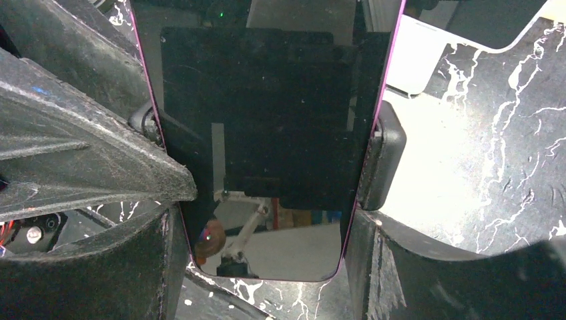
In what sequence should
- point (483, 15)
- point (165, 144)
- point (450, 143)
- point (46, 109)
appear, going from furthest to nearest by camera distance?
1. point (450, 143)
2. point (483, 15)
3. point (165, 144)
4. point (46, 109)

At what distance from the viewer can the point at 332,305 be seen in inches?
11.78

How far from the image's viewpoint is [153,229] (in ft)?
0.307

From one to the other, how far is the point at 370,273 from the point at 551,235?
0.293 metres

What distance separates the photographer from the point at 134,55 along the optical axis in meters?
0.104

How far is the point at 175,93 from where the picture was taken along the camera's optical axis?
89 millimetres

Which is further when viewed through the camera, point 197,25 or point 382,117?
point 382,117

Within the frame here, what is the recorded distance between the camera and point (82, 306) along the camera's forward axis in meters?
0.061

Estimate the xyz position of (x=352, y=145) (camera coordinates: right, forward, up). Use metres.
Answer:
(0.023, 0.096, 0.006)

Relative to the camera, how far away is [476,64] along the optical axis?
307mm

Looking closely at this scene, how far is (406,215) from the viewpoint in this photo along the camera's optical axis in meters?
0.299

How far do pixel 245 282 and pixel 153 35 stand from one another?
0.288m

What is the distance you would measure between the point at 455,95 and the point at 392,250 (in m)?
0.290

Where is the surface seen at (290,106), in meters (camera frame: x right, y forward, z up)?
(0.002, 0.090, 0.018)

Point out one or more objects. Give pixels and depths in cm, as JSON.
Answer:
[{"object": "phone", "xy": [260, 120], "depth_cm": 9.3}, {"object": "side clamp", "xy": [384, 160], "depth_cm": 9.8}]

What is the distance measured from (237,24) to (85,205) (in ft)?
0.259

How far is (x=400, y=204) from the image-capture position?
0.301 meters

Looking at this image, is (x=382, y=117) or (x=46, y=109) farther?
(x=382, y=117)
